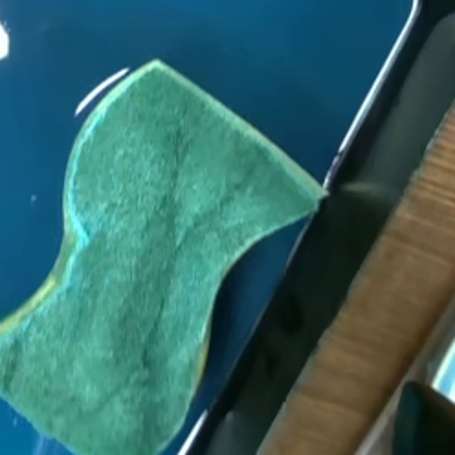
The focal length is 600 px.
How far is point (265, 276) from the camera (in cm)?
20.7
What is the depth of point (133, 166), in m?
0.168
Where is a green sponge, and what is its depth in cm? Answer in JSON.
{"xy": [142, 266], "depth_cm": 17.5}
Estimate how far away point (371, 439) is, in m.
0.222
